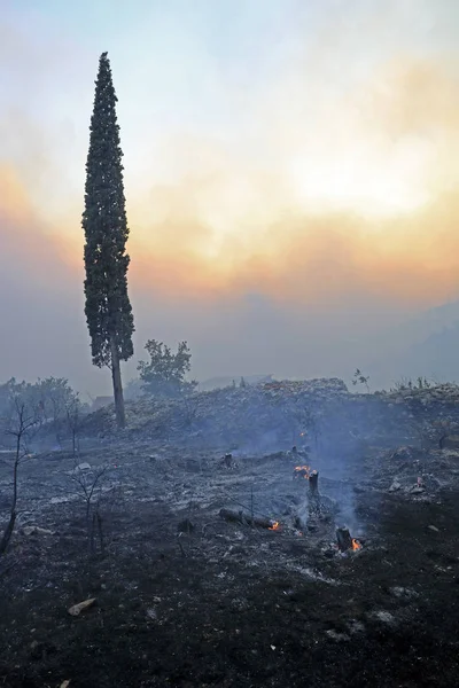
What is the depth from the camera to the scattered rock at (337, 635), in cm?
534.4
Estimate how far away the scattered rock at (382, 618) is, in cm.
574.2
